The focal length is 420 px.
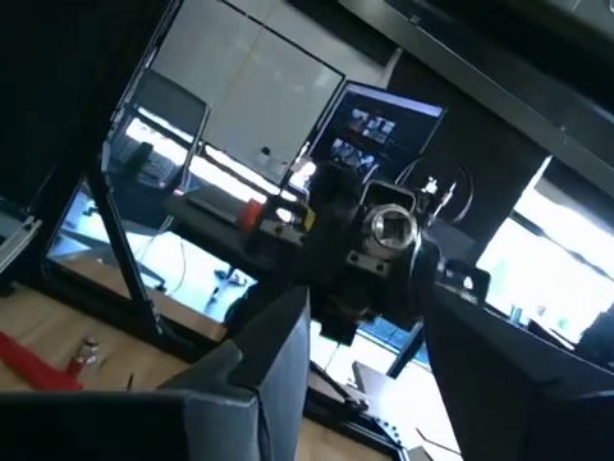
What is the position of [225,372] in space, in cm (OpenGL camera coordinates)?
(-1.2, -2.1, -6.3)

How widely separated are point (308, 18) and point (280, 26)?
21.8cm

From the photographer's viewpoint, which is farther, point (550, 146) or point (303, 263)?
point (550, 146)

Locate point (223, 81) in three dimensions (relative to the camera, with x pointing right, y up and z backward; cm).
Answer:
(-58.8, 105.7, -296.8)

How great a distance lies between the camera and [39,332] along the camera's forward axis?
0.601 metres

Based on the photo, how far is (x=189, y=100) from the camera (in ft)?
8.689

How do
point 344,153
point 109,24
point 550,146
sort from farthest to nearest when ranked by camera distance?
point 550,146 → point 344,153 → point 109,24

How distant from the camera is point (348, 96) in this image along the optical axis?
143.2 cm

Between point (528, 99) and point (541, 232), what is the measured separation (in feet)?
3.655

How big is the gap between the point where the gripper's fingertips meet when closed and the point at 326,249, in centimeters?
18.5

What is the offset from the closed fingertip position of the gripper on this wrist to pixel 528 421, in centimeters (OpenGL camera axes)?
(1.5, -0.9, 5.1)

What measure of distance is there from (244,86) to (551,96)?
2456mm

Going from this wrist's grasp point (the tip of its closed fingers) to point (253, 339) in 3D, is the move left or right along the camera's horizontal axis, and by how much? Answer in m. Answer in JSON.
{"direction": "left", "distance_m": 0.026}

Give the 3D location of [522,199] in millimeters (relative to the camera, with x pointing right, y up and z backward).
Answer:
(1828, 266, -3387)

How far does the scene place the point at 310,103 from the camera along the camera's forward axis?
3.015 metres

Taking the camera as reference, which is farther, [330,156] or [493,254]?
[493,254]

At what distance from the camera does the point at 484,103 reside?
3.263 meters

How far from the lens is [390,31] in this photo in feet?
10.428

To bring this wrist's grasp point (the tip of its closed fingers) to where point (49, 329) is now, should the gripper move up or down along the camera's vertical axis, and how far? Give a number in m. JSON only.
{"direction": "down", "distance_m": 0.125}

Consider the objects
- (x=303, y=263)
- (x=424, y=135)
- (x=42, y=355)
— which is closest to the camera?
(x=303, y=263)

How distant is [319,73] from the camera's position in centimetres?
301.5

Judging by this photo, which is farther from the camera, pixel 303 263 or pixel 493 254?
pixel 493 254

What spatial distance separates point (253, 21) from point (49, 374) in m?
2.958

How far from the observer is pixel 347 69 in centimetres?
310.2

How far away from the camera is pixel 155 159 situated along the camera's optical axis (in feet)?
8.656

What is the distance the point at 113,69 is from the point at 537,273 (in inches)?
144.99

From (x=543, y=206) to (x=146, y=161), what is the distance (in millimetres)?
3100
